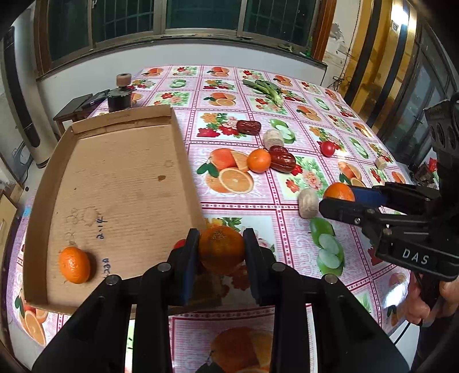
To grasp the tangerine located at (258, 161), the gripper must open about 32 millimetres.
